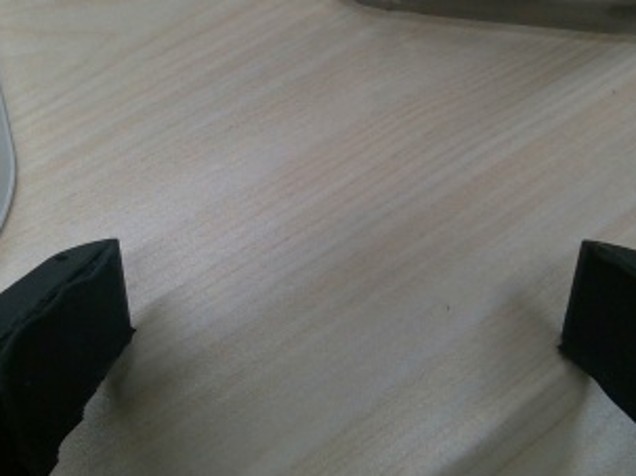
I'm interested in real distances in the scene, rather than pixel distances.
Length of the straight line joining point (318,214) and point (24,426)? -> 73 mm.
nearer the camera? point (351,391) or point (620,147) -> Point (351,391).
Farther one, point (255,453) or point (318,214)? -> Point (318,214).
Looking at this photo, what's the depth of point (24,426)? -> 58 mm.
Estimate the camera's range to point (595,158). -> 122 mm.
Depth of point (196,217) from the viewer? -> 111 mm.
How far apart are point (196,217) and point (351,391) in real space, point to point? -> 55 mm.
